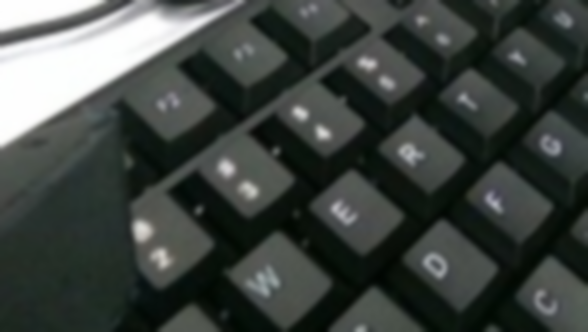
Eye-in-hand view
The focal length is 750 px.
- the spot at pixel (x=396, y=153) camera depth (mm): 148
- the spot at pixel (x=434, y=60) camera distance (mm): 163
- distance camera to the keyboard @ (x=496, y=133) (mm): 152
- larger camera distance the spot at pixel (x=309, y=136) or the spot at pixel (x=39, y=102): spot at pixel (x=39, y=102)
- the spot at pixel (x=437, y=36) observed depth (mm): 164
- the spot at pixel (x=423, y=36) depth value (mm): 164
